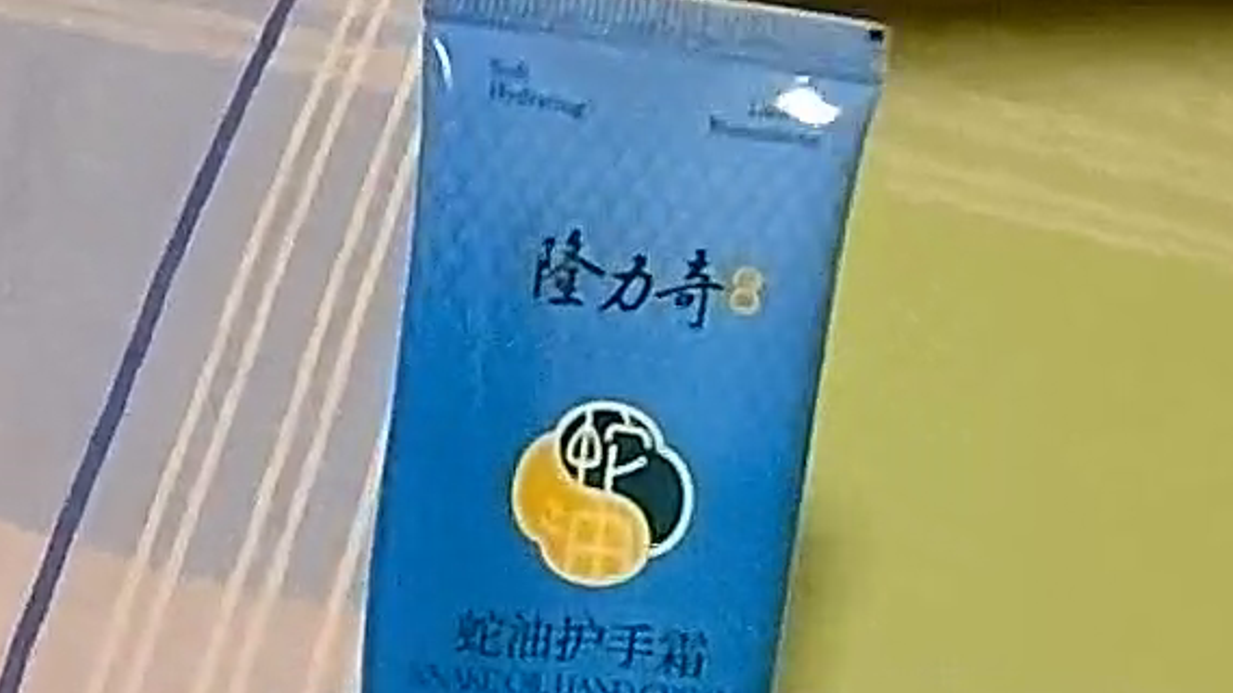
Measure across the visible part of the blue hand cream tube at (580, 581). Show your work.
Physical span ≈ 3.7 cm
Endpoints: (371, 561), (783, 601)
Span in the image = √((783 - 371)² + (601 - 561)²) = 414 px
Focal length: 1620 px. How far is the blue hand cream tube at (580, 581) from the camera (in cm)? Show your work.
Depth = focal length · physical span / span in the image = 1620 · 3.7 / 414 = 14.5 cm
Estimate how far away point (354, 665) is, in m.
0.221
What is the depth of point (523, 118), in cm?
14.1
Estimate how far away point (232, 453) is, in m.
0.238
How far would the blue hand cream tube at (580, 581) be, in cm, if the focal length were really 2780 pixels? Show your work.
Depth = focal length · physical span / span in the image = 2780 · 3.7 / 414 = 24.8 cm
